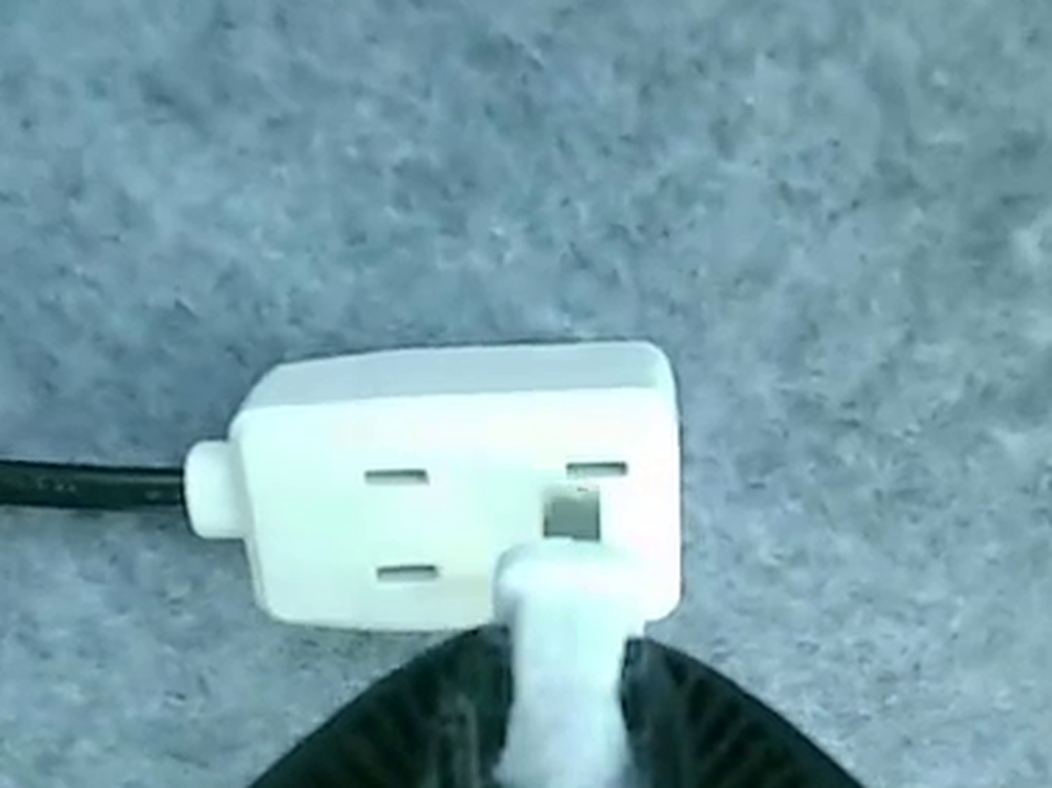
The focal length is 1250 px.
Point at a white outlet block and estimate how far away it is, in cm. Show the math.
Position in the image: (462, 509)
Edges: (184, 486), (678, 486)
Size in pixels = 678 − 184 = 494 px
Actual size ≈ 5.7 cm
Depth = focal length × actual size ÷ size in pixels = 1250 × 5.7 ÷ 494 = 14.4 cm
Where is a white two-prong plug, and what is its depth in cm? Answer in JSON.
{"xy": [562, 711], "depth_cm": 11.8}
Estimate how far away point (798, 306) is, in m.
0.148
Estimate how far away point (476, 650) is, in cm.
12.1
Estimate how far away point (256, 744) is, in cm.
18.0
